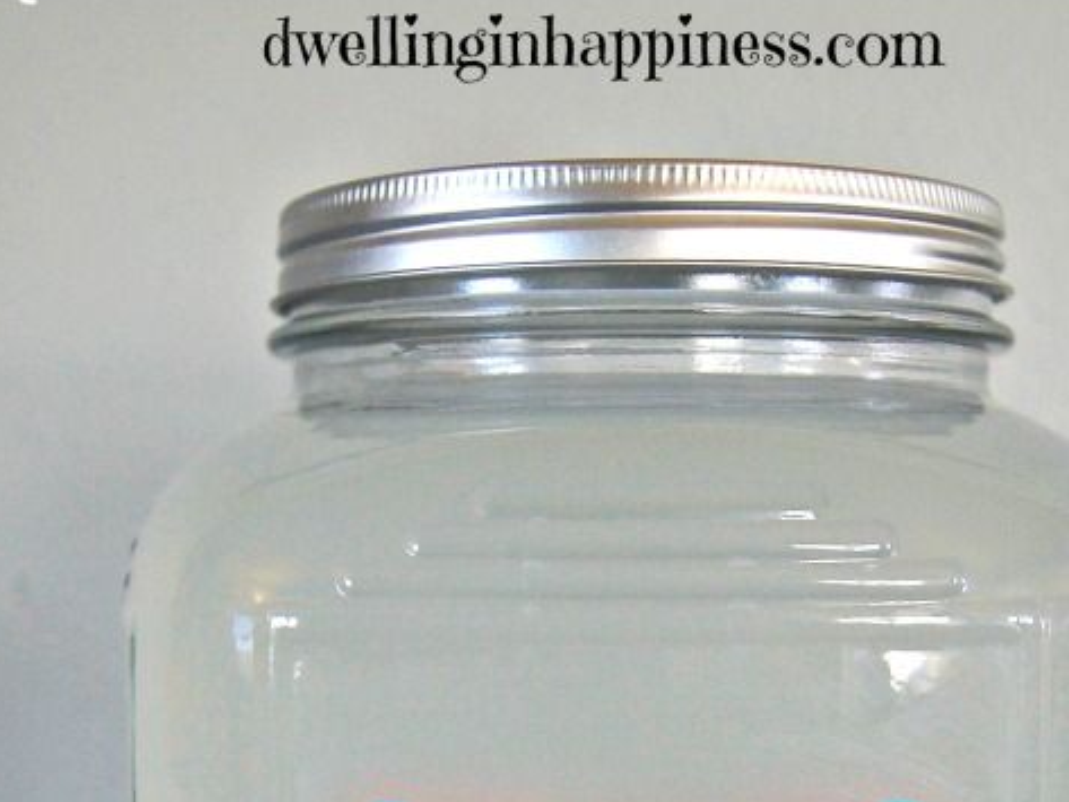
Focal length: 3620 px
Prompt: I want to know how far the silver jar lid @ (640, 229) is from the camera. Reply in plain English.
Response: About 0.562 m from the camera.

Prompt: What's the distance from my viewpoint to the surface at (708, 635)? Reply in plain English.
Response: 0.558 m or so.

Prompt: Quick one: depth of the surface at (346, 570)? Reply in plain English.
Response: Its depth is about 0.565 m.

